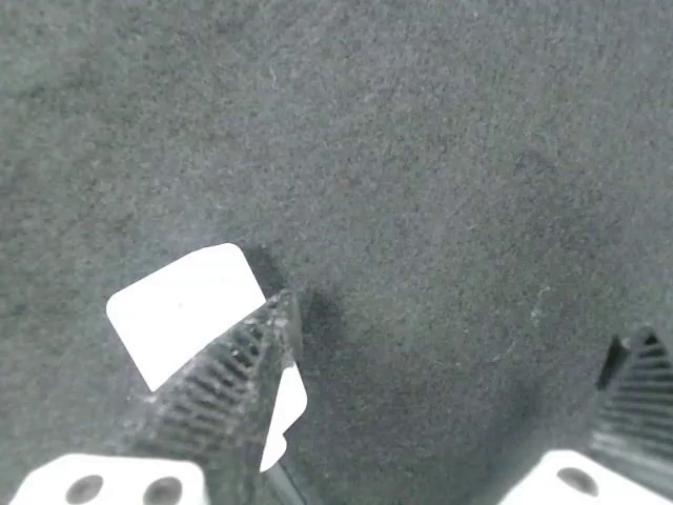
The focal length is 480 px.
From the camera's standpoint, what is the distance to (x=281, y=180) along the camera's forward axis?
0.128m

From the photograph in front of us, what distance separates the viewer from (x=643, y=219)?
0.479 feet

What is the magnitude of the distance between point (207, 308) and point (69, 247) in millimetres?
37

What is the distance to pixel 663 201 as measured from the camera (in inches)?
5.77

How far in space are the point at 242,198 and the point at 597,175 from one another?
4.10 inches

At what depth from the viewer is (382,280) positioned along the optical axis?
135 millimetres

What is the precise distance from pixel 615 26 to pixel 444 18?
53 mm

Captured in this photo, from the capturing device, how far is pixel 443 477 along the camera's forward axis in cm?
14.4

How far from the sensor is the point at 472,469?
0.475 feet

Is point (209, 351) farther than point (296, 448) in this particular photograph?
No

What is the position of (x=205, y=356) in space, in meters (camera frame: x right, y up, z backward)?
(-0.026, -0.023, -0.098)

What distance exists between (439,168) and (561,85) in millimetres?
43

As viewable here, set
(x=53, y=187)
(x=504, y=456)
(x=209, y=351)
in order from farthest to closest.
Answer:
(x=504, y=456)
(x=53, y=187)
(x=209, y=351)

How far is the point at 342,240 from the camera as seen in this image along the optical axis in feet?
0.433

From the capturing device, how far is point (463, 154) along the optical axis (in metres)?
0.135

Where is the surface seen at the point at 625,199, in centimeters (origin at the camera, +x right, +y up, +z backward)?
(8.9, 1.4, -14.5)

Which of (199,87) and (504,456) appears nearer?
(199,87)
